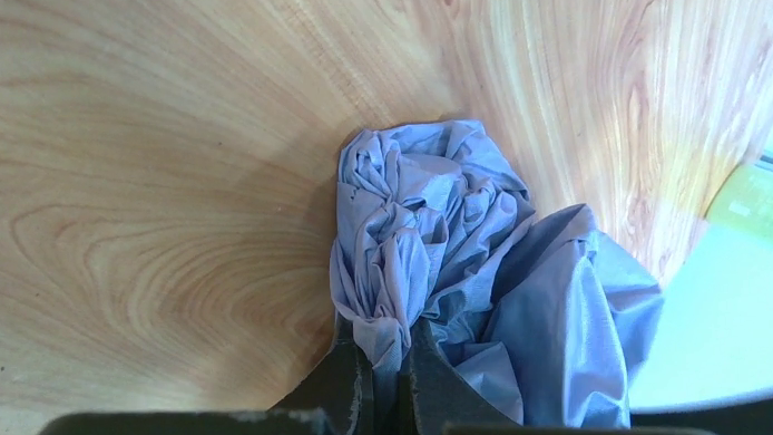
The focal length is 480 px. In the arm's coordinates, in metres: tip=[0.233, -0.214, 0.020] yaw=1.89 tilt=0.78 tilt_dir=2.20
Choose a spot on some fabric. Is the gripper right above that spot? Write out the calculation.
Fabric: at (538, 299)
Where the gripper would land: (346, 286)
Error right in the picture: about 0.035 m
Error up in the picture: about 0.007 m (measured parallel to the ground, though from here the point appears below the landing spot)
Picture right, in the arm's axes = (cos(yaw), sin(yaw)) = (cos(1.89), sin(1.89)) = (-0.314, 0.949)
Picture up, in the arm's axes = (-sin(yaw), cos(yaw)) = (-0.949, -0.314)
Move = error right * picture right + error up * picture up = 0.035 * (-0.314, 0.949) + 0.007 * (-0.949, -0.314) = (-0.018, 0.031) m
Target = tip + move = (0.233, -0.214) + (-0.018, 0.031) = (0.215, -0.183) m
Distance to move = sqrt((-0.018)^2 + 0.031^2) = 0.036 m
Lined up (within 0.02 m)? 0.036 >= 0.02, so no
